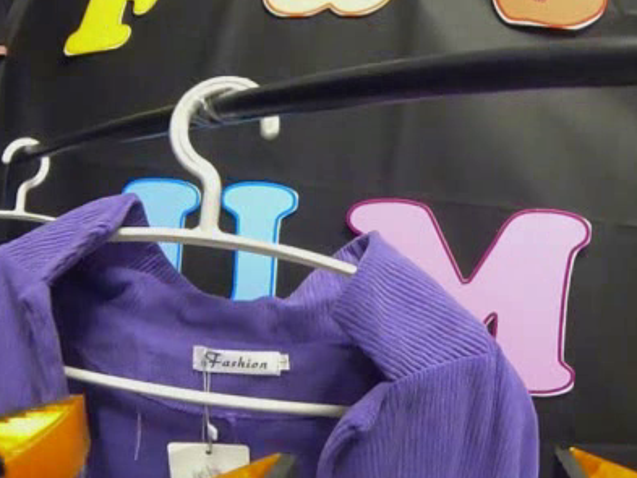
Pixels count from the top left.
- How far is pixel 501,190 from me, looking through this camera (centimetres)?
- 69 cm from the camera.
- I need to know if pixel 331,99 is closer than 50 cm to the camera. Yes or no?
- yes
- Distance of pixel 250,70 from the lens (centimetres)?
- Depth: 81 cm.
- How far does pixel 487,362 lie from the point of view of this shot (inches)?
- Somewhere near 10 in.
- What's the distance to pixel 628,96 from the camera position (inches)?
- Roughly 25 in from the viewpoint.
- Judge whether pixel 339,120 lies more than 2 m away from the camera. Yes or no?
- no
